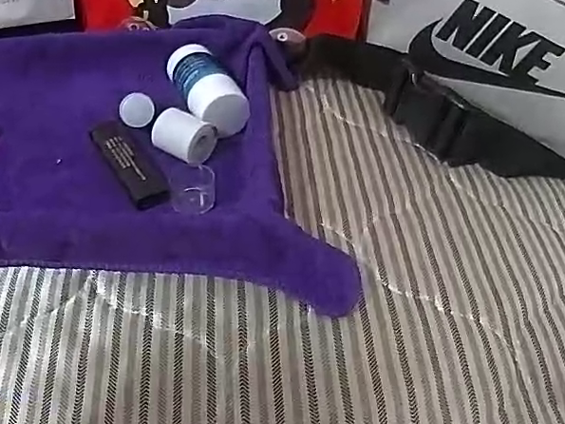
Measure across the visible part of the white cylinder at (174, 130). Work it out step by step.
Real span ≈ 4.2 cm
Edge pixels: (154, 120), (212, 151)
Span in the image = √((212 - 154)² + (151 - 120)²) = 66 px
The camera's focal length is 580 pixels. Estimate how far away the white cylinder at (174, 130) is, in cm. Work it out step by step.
Distance = focal length · real span / span in the image = 580 · 4.2 / 66 = 36.9 cm
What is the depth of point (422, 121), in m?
0.382
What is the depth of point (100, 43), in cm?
42.0
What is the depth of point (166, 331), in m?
0.292
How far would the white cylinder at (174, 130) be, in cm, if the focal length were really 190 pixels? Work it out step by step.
Distance = focal length · real span / span in the image = 190 · 4.2 / 66 = 12.1 cm
